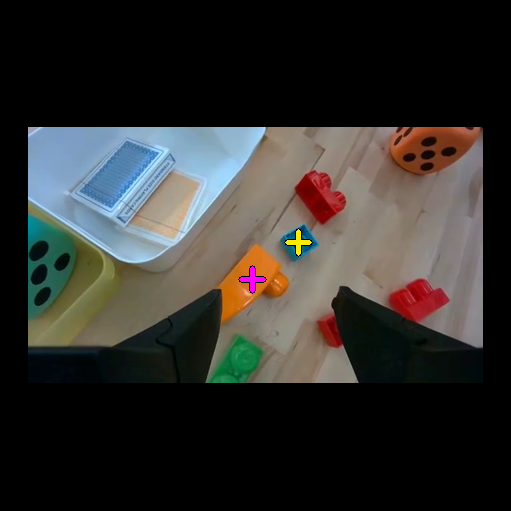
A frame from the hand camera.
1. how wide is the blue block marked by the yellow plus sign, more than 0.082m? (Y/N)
N
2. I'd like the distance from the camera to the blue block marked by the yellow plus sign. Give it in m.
0.278m
